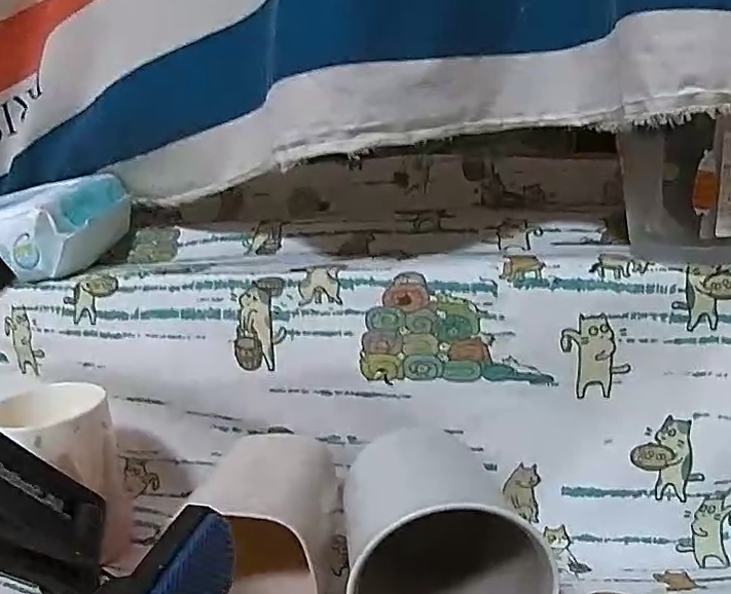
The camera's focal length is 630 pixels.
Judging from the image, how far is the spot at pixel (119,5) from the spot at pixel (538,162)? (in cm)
roughly 35.6cm
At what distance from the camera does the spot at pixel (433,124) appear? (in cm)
33.7cm or so.
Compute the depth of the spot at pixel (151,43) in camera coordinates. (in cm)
41.7cm from the camera.
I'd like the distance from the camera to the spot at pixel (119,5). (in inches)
Its depth is about 16.5in.
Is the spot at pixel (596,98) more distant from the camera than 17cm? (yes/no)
Yes
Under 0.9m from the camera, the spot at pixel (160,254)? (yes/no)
Yes
